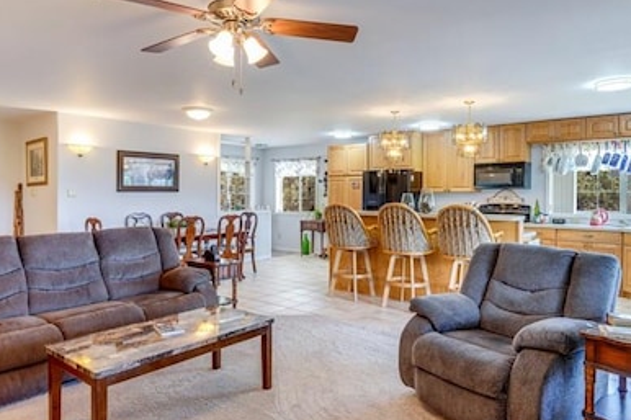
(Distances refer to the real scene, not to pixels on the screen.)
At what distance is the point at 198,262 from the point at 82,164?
2517 millimetres

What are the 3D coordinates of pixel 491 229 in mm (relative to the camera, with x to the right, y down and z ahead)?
(1755, 196, 4743)

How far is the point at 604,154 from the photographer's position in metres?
6.42

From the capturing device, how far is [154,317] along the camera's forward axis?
3.54 metres

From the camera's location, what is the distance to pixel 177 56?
143 inches

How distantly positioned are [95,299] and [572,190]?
20.5 ft

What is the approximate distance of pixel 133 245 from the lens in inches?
161

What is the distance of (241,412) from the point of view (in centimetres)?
273

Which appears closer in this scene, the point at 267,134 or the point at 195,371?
the point at 195,371

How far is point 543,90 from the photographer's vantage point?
470cm

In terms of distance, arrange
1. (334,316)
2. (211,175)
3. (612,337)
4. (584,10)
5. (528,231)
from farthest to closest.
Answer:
1. (211,175)
2. (528,231)
3. (334,316)
4. (584,10)
5. (612,337)

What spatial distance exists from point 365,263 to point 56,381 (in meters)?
3.87

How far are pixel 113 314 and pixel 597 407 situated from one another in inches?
119

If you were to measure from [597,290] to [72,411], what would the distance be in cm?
304

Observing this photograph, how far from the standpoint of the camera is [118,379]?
2.22 metres

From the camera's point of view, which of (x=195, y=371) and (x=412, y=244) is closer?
(x=195, y=371)

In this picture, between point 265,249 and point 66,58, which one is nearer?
point 66,58

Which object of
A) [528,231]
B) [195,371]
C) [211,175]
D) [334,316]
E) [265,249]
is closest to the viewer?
[195,371]

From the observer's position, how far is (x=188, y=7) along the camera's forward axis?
242 centimetres

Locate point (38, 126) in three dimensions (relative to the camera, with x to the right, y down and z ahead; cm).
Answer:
(-373, -112, 634)

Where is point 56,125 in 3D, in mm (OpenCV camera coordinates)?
(-3282, -1076, 5970)

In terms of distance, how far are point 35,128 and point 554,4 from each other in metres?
6.38

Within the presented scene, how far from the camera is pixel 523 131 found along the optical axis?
22.1 ft
